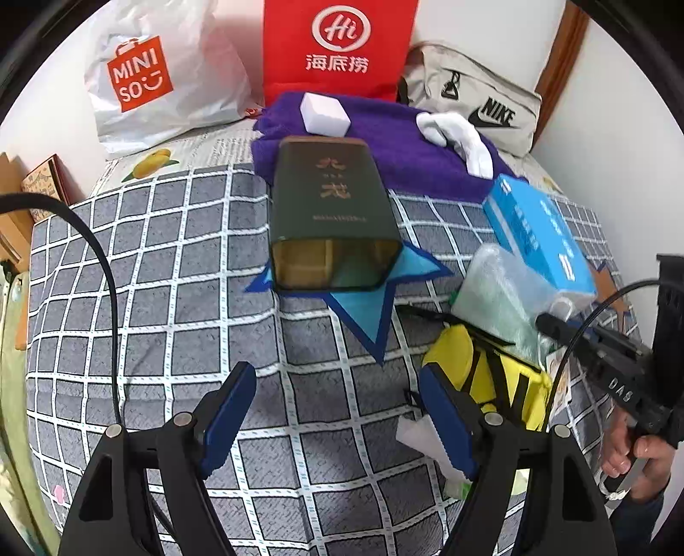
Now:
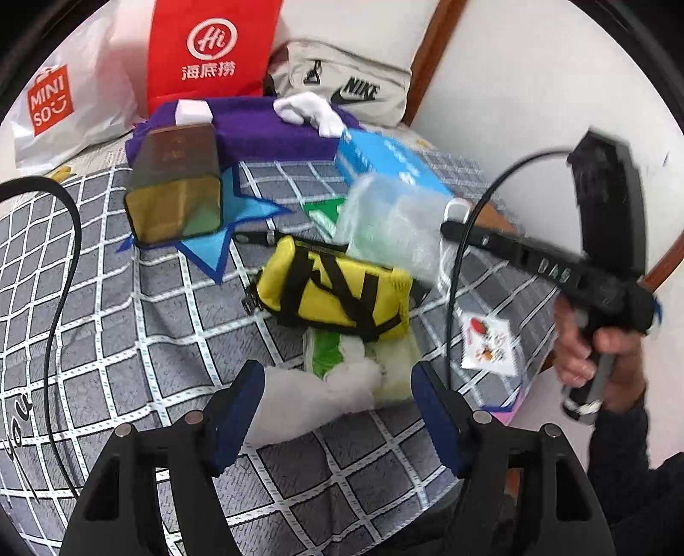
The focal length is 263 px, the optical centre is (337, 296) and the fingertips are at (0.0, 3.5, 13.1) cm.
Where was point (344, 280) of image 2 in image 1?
[505, 383]
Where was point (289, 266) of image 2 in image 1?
[467, 369]
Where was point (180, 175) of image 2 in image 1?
[355, 229]
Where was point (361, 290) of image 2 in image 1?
[515, 391]
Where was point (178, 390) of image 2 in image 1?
[331, 481]
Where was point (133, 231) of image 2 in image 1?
[271, 270]
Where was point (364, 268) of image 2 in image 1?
[519, 367]
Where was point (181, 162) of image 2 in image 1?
[350, 206]
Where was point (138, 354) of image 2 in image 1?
[287, 440]
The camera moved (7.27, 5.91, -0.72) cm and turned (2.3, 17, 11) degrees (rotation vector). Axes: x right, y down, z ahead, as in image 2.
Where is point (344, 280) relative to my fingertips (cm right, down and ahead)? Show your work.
Same point in image 1: (505, 383)
Lens distortion: too large to triangulate
Estimated depth ≈ 17.9 cm
Right of the camera = (x - centre x) · depth / focal length = (344 - 337) · 17.9 / 263 = 0.5 cm
Down from the camera = (y - centre y) · depth / focal length = (280 - 296) · 17.9 / 263 = -1.1 cm
Offset = (right, down, depth) - fingertips = (0.5, -1.1, 17.9) - (0.0, 3.5, 13.1) = (0.5, -4.6, 4.8) cm
Between the fingers? no
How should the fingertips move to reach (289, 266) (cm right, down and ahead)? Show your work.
Same point in image 1: (467, 369)
Lens distortion: too large to triangulate
Estimated depth ≈ 16.5 cm
Right of the camera = (x - centre x) · depth / focal length = (289 - 337) · 16.5 / 263 = -3.0 cm
Down from the camera = (y - centre y) · depth / focal length = (266 - 296) · 16.5 / 263 = -1.9 cm
Offset = (right, down, depth) - fingertips = (-3.0, -1.9, 16.5) - (0.0, 3.5, 13.1) = (-3.0, -5.4, 3.4) cm
Between the fingers? no
